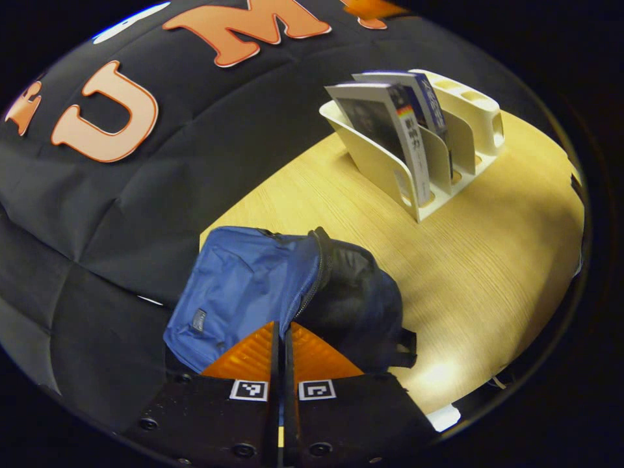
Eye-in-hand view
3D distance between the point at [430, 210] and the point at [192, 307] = 0.48 meters
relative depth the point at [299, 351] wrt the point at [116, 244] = -0.36 meters
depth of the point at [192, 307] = 0.33 meters
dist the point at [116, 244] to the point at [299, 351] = 0.73 meters
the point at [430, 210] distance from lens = 0.32 meters
